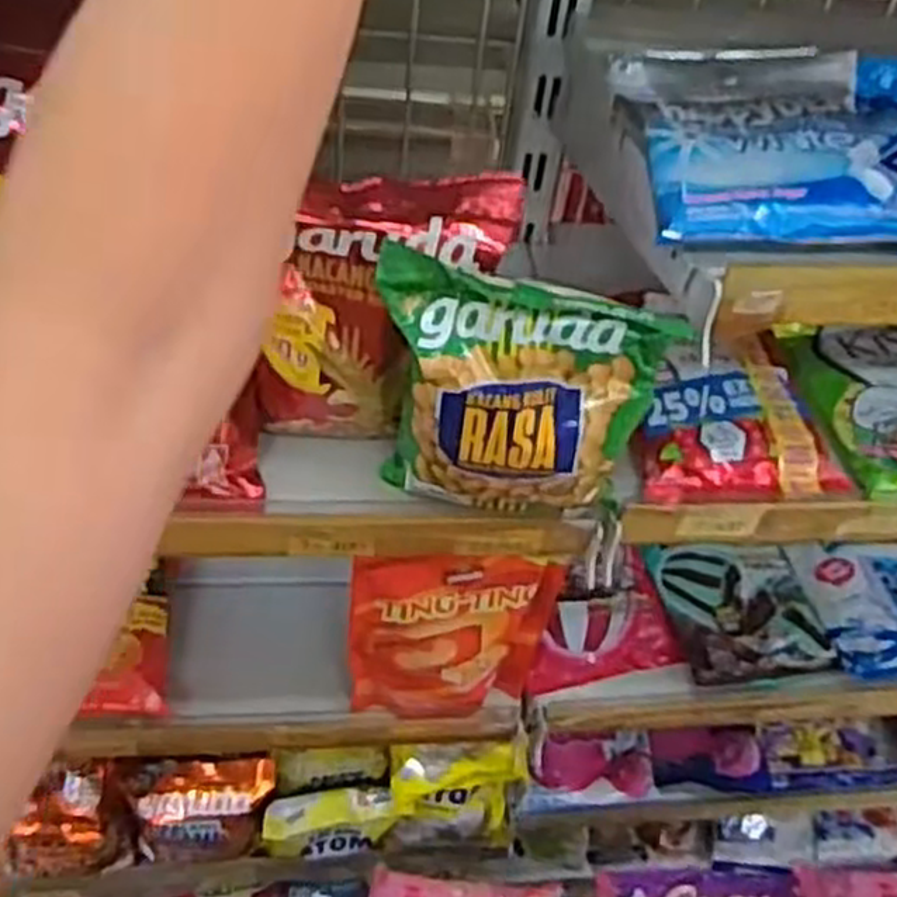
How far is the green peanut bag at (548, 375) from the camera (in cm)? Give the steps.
Endpoints: (399, 335), (683, 335)
True size ≈ 15.2 cm
Size in the image = 683 - 399 = 284 px
Focal length ≈ 1020 px
Depth = focal length * true size / size in the image = 1020 * 15.2 / 284 = 54.6 cm
